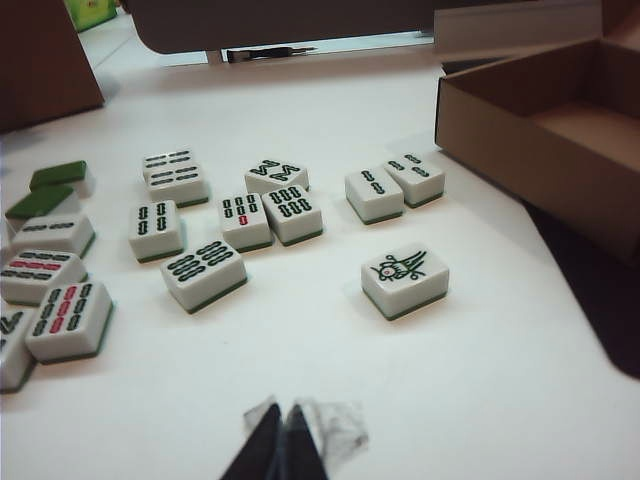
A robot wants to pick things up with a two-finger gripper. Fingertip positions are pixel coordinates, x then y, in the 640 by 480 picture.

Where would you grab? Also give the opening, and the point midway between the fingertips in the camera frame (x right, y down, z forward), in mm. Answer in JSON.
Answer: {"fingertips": [[155, 297], [255, 265]], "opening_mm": 66, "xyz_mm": [-80, 26, 298]}

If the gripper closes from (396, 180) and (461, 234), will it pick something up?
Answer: No

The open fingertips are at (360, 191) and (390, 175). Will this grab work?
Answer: No

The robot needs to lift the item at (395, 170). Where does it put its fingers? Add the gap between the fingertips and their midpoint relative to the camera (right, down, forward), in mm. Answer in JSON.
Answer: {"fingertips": [[338, 186], [394, 225]], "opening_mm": 72, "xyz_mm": [28, -28, 353]}

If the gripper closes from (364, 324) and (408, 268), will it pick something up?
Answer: No

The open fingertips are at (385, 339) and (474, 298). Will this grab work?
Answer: No

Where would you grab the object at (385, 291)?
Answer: [[337, 294], [473, 286]]

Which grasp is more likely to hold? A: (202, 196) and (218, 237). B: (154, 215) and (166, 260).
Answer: B

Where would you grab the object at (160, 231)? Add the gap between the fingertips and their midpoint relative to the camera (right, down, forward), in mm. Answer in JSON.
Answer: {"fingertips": [[120, 245], [197, 226]], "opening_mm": 56, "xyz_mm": [-127, -4, 342]}

